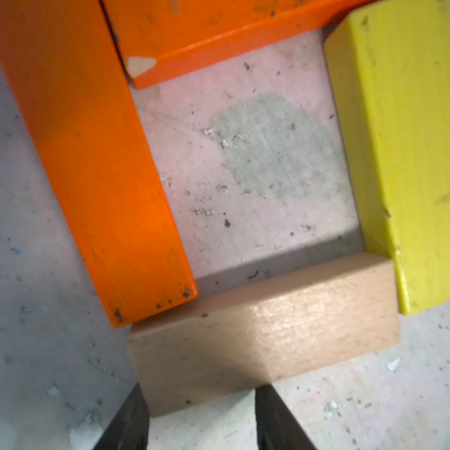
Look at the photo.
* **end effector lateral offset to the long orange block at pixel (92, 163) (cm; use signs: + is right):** -2.9
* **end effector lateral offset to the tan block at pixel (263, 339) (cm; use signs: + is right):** +2.0
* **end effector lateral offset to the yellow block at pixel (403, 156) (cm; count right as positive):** +6.1
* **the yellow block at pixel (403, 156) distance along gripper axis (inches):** 0.7
